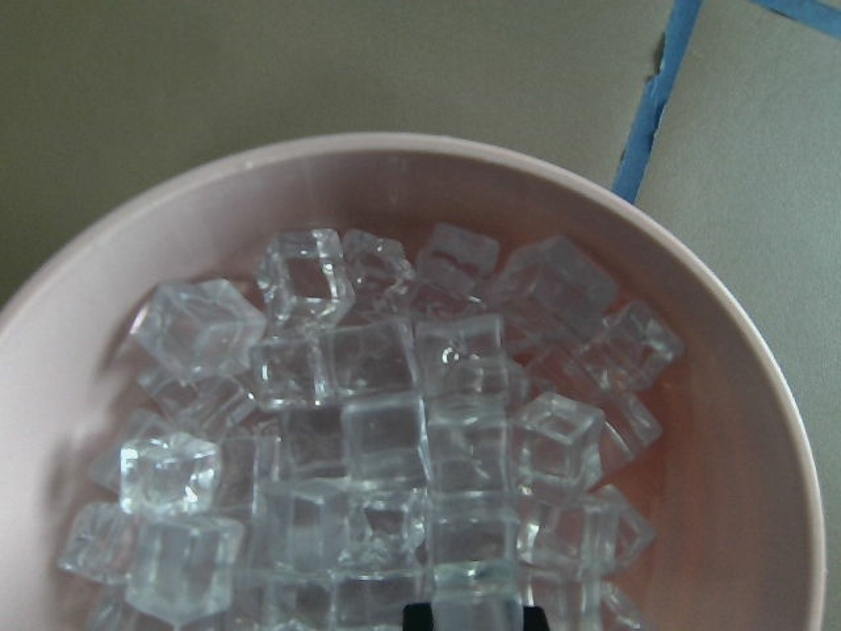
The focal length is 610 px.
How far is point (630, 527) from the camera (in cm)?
19.0
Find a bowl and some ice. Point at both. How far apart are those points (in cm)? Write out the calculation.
Bowl: at (726, 487), depth ≈ 16.4 cm
Ice: at (200, 329), depth ≈ 16.1 cm
Offset across the image ≈ 14.7 cm
Depth offset = 16.4 - 16.1 = 0.3 cm
Total distance = √(offset across the image² + depth offset²) = √(14.7² + 0.3²) = 14.7 cm
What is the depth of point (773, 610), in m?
0.152
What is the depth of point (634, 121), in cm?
23.2
